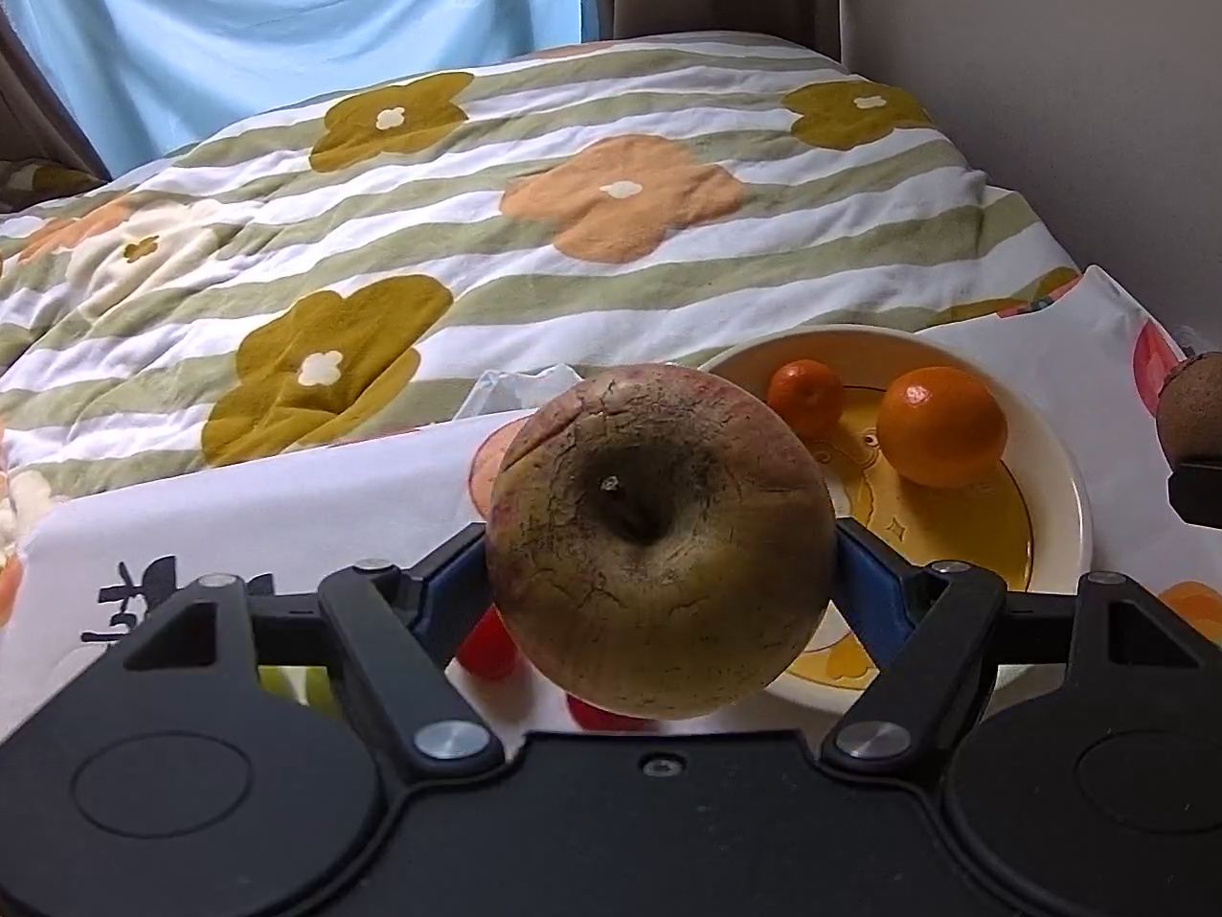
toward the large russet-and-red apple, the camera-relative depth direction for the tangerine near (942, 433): closer
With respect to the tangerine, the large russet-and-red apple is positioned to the left in the frame.
